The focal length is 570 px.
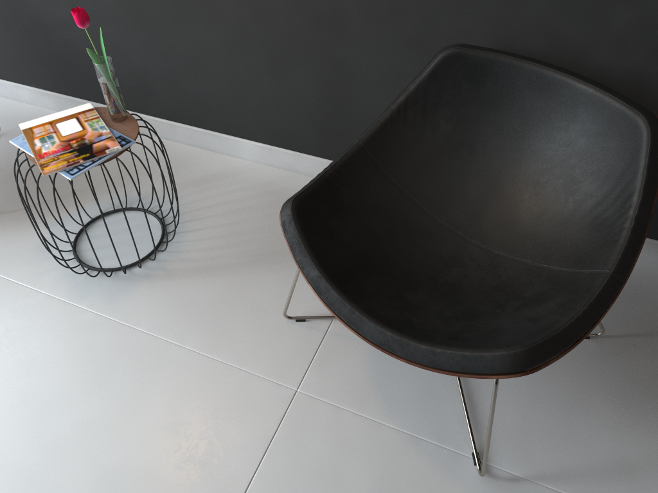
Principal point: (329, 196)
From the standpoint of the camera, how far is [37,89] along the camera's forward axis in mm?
2573

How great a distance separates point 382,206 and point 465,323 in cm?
42

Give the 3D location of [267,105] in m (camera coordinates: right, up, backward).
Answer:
(-0.23, 0.33, -2.10)

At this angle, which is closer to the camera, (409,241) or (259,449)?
(259,449)

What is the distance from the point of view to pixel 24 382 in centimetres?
156

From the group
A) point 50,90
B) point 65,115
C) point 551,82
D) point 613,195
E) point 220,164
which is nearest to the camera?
point 613,195

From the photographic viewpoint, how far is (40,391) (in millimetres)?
1541

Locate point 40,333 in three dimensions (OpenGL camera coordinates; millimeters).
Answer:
(-855, -409, -1685)

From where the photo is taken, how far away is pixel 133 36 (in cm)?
215

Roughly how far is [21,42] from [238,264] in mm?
1451

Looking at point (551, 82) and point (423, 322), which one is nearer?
point (423, 322)

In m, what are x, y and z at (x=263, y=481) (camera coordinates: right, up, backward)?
(-0.16, -0.68, -1.36)

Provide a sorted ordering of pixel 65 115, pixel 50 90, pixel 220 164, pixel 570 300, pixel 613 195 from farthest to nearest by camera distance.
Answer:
1. pixel 50 90
2. pixel 220 164
3. pixel 65 115
4. pixel 613 195
5. pixel 570 300

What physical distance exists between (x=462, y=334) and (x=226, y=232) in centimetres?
101

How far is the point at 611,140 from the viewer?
1364 millimetres

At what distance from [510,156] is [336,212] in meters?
0.51

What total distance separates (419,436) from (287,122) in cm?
118

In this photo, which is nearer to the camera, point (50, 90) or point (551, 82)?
point (551, 82)

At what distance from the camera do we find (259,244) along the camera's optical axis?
6.40 ft

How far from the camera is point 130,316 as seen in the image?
173 centimetres

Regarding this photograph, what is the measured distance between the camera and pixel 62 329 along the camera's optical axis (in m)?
1.69

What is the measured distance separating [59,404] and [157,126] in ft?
4.03

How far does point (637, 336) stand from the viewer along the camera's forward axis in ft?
5.41
